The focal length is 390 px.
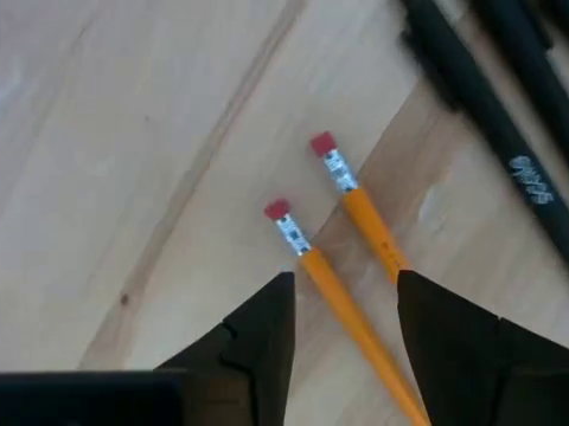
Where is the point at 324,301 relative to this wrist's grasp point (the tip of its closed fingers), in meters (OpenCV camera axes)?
(-0.003, 0.010, 0.023)

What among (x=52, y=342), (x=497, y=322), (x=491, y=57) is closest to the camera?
(x=497, y=322)

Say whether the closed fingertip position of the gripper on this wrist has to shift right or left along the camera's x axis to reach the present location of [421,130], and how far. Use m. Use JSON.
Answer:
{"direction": "right", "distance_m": 0.027}

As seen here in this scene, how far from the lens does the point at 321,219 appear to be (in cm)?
12.6

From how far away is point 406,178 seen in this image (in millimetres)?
123

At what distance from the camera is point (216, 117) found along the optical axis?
12.1cm

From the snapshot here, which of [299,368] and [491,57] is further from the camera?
[299,368]

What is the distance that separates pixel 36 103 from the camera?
121mm

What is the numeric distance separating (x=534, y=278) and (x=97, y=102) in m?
0.156

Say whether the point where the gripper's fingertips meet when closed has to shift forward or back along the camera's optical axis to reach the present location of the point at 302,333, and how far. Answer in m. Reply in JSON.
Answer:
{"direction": "forward", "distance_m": 0.026}

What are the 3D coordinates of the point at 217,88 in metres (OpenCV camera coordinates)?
(-0.020, -0.038, 0.119)

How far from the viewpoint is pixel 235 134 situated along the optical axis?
12.2cm

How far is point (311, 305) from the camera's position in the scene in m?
0.132

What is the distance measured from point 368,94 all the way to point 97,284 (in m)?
0.109

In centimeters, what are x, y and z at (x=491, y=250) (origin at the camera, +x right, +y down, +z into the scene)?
(7.1, 1.3, 12.7)

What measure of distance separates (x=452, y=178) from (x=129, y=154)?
104mm

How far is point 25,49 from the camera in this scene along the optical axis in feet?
0.387

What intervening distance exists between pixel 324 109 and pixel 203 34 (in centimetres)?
4.2

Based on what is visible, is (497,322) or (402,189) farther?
(402,189)

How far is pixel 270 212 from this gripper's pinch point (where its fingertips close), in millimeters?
34

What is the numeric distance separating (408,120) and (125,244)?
3.95 inches

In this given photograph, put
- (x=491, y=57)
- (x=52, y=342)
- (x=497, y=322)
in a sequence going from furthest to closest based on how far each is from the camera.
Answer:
1. (x=52, y=342)
2. (x=491, y=57)
3. (x=497, y=322)

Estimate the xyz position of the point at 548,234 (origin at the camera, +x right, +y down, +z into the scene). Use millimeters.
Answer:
(90, 7, 125)

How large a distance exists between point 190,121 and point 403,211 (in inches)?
2.92

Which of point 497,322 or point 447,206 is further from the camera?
point 447,206

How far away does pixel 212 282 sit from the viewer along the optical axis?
131 mm

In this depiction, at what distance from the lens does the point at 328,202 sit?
0.410ft
